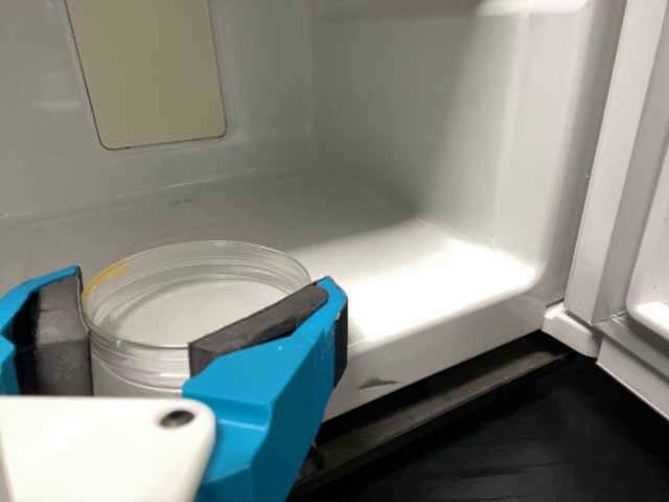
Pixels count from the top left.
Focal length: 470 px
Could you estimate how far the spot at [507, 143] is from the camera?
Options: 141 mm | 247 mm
247 mm
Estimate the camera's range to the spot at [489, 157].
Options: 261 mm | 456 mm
261 mm
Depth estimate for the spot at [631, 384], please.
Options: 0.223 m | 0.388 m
0.223 m
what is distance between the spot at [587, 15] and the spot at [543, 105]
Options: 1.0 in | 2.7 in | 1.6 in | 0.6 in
1.6 in
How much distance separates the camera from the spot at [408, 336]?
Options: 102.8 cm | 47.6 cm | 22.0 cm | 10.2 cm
22.0 cm
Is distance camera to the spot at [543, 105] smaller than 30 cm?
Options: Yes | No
Yes
